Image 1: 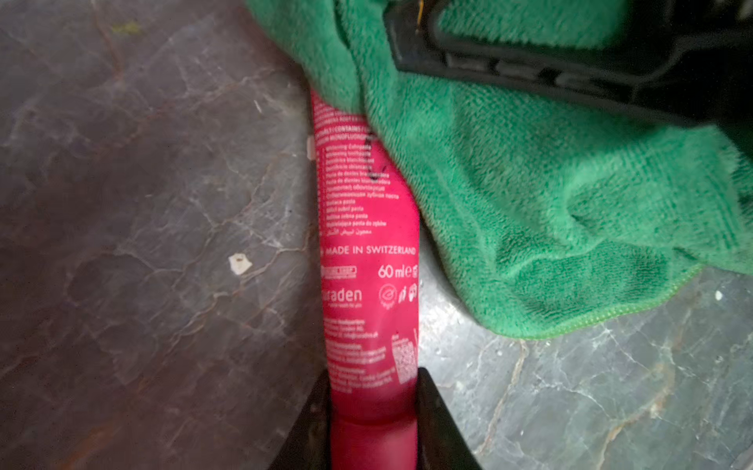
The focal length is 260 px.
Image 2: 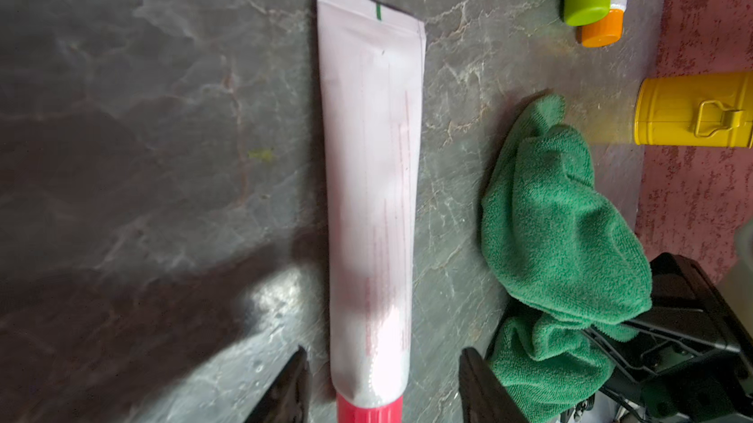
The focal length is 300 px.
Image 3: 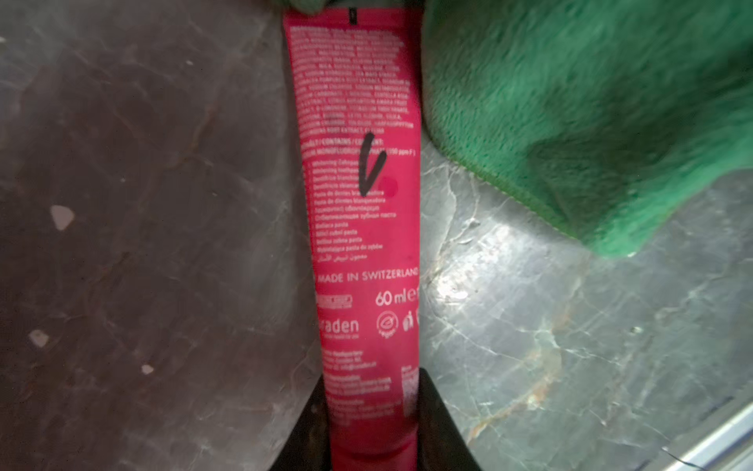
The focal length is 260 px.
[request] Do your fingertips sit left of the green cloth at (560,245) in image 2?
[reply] Yes
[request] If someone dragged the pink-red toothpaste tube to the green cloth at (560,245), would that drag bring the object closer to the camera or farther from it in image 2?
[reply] Farther
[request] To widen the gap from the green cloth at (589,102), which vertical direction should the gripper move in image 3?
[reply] Down
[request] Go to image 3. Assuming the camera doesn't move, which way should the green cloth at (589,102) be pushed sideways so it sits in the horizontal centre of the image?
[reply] Left
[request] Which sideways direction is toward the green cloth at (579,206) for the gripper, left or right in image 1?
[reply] Right
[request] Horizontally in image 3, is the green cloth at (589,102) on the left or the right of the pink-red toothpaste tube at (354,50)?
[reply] Right
